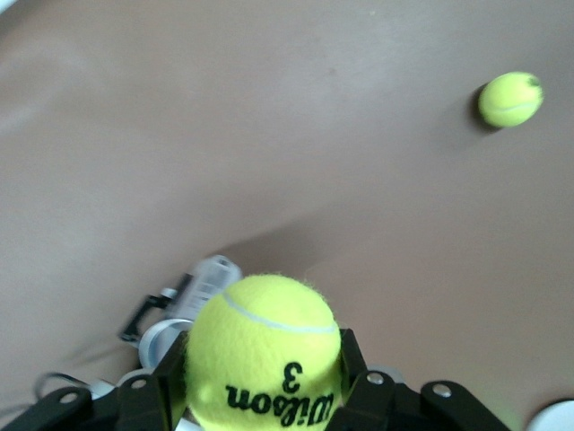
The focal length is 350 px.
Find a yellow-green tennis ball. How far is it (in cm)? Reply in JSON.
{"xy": [264, 352], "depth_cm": 11.5}
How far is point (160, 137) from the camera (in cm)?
48.4
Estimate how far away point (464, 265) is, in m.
0.541
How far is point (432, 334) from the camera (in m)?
0.563
